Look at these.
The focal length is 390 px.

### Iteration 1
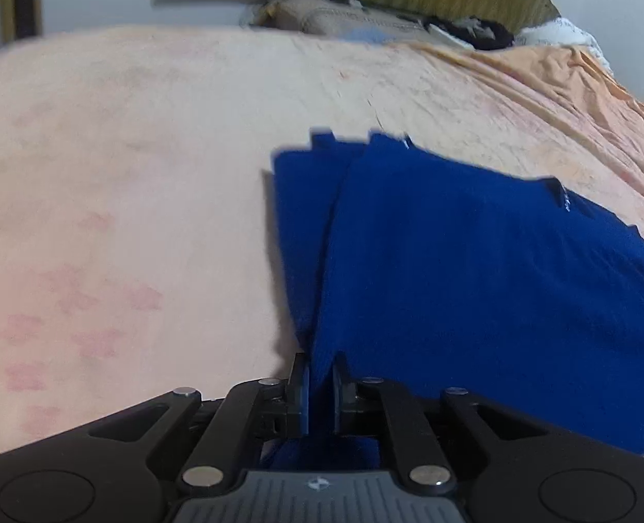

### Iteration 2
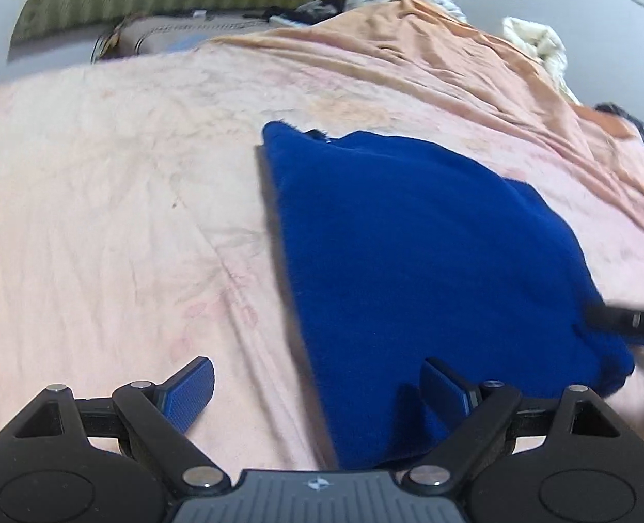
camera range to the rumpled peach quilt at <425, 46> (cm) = 63
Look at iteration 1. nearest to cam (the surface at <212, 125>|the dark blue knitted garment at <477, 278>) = dark blue knitted garment at <477, 278>
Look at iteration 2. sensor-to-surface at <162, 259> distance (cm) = 22
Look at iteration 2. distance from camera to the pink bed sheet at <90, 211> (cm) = 24
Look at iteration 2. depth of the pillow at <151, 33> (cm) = 84
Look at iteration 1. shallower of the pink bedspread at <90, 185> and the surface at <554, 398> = surface at <554, 398>
